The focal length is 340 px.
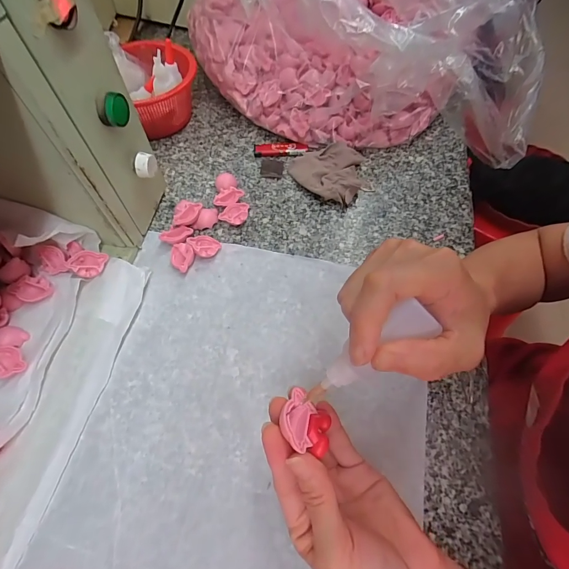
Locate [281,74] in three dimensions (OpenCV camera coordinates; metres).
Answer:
(-0.004, -0.287, 0.471)

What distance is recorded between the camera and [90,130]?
295 millimetres

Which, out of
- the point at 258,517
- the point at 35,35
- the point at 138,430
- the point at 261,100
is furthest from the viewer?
the point at 261,100

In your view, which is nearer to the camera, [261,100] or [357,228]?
[357,228]

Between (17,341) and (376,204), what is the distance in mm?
419

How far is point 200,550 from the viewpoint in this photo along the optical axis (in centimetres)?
26.4

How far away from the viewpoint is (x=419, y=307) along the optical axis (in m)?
0.173

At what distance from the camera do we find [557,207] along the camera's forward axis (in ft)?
2.278

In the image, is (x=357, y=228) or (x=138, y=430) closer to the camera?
(x=138, y=430)

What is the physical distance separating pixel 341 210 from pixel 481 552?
0.354m

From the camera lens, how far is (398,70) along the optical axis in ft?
1.391

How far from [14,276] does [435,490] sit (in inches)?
17.42

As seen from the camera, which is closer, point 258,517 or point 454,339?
point 454,339

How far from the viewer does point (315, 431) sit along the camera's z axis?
21.4cm

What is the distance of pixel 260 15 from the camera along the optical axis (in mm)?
457

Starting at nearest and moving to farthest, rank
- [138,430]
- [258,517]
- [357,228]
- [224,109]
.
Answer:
[258,517] < [138,430] < [357,228] < [224,109]

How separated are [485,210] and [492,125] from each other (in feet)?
0.708

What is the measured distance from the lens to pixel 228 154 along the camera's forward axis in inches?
19.27

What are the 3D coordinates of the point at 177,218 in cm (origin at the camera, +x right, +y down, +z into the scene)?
(-12.5, -7.7, 40.4)

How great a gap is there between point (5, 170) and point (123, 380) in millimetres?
234

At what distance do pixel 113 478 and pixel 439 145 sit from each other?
0.555 meters

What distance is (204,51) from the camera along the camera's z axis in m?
0.493

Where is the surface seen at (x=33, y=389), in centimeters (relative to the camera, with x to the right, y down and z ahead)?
(-22.2, 9.3, 30.5)
